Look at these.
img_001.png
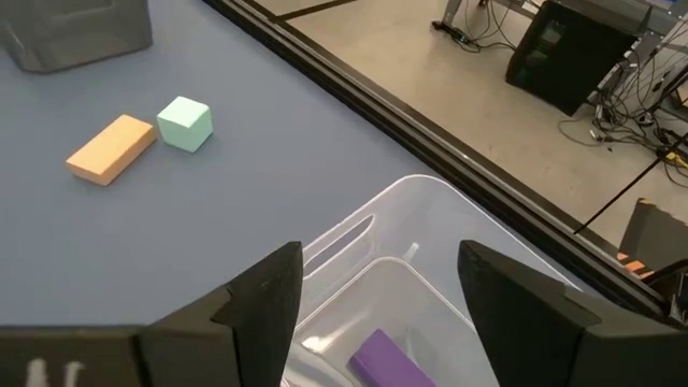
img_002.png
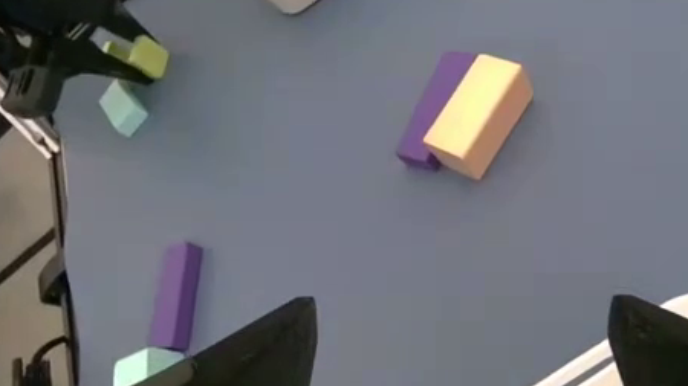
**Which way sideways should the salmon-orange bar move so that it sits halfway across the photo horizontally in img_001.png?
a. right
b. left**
a

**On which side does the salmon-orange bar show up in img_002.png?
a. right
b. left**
a

